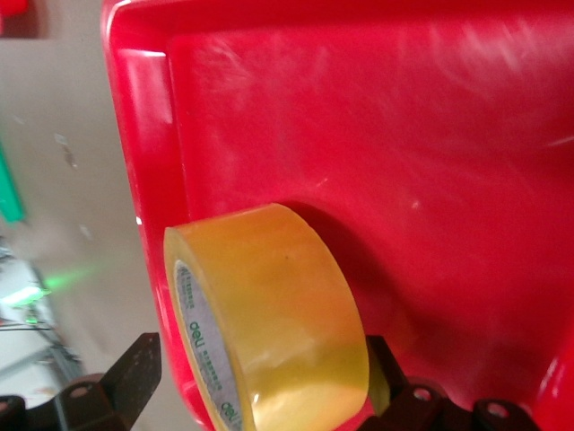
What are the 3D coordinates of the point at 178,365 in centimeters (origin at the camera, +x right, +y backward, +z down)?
(-9.6, -29.9, 12.8)

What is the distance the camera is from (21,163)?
0.67 metres

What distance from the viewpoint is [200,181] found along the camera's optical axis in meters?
0.23

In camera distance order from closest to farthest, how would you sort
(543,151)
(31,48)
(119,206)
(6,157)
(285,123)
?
(543,151), (285,123), (119,206), (31,48), (6,157)

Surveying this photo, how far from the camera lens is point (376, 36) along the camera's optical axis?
4.71 inches

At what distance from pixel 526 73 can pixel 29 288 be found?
1.20 metres

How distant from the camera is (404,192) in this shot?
13.2cm

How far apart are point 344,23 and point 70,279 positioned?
75.9 cm

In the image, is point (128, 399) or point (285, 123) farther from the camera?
point (285, 123)

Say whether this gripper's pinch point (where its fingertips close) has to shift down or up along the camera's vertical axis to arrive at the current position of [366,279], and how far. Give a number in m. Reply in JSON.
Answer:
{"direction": "up", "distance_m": 0.031}

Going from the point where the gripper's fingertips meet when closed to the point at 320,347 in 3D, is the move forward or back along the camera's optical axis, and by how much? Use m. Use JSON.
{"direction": "back", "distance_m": 0.043}

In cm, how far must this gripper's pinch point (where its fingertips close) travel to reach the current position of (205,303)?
4.3

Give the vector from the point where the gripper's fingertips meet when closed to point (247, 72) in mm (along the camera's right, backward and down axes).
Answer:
(-10, -5, -130)

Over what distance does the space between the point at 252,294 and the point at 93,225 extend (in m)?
0.41

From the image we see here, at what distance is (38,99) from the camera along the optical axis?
439mm

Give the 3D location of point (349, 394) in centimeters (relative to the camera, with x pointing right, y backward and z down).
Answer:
(2.2, -12.8, 6.6)

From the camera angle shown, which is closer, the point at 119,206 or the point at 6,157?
the point at 119,206

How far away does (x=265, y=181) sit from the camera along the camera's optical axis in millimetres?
186

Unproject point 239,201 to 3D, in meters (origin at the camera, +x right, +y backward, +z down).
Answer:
(-0.030, -0.208, -0.009)

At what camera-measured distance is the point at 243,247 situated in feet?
0.43

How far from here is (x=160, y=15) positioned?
0.18 meters

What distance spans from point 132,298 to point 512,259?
42.6cm

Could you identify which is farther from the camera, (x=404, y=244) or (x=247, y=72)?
(x=247, y=72)

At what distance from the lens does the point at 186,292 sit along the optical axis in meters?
0.18

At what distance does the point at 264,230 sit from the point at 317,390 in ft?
0.20

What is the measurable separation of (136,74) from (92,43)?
116 mm

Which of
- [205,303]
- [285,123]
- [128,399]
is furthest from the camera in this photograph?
[205,303]
